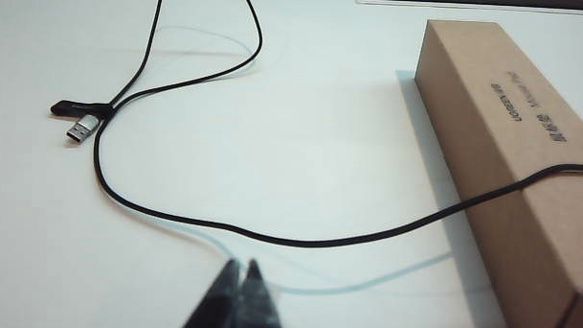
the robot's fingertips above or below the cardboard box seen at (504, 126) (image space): below
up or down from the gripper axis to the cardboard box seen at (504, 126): down
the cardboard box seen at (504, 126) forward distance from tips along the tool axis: 17.0 centimeters
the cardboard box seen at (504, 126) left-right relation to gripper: right
